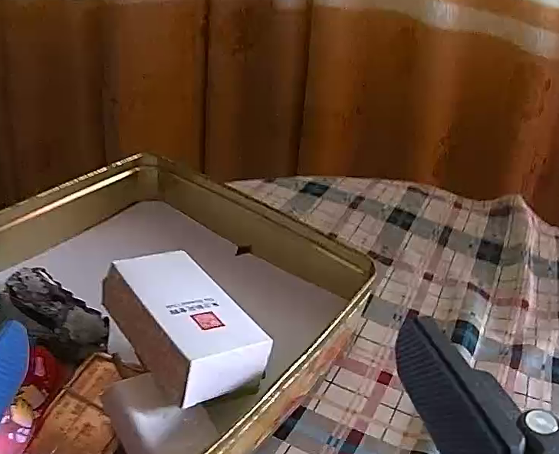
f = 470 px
The brown carton near x=79, y=422 — depth? Report lengths in cm. -> around 18.1 cm
Does the checked cloth near x=512, y=311 appear closer to the camera than point x=469, y=98 in this picture? True or false? -> true
Estimate the camera's range to the tray near x=52, y=212. Report lengths in cm. -> around 28.8 cm
What distance is there between the white block near x=163, y=430 and the tray near x=52, y=212? Report lengths in cm. -> around 18.2 cm
How far is the white block near x=163, y=430 from me, looking through this camera? Report lengths in cm. -> around 17.1 cm
Is point x=485, y=4 more distant from the camera than 40 cm? True or false? -> true
How far away does point x=557, y=39 sit from the point where this was shot? Report lengths in cm. -> around 49.4 cm
